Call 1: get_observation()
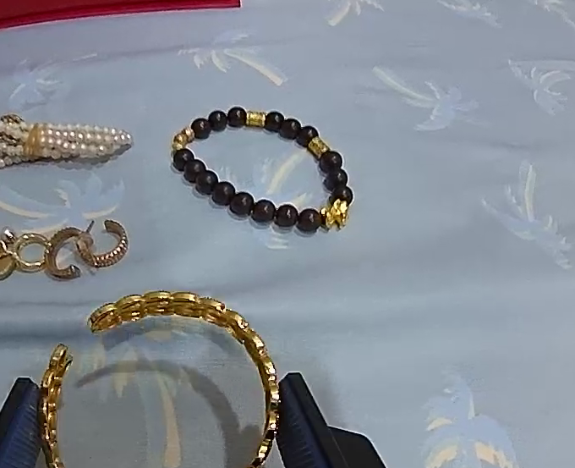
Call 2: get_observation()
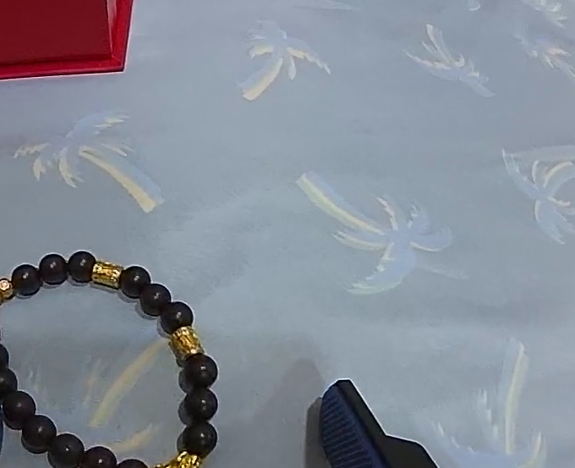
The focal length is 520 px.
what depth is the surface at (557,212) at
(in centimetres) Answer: 18.7 cm
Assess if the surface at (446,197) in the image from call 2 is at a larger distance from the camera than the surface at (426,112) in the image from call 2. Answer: no
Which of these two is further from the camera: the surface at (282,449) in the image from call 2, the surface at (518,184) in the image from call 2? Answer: the surface at (518,184) in the image from call 2
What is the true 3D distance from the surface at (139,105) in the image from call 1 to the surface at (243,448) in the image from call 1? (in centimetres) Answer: 15.2 cm
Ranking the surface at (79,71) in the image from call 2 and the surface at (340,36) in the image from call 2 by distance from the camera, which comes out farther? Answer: the surface at (340,36) in the image from call 2
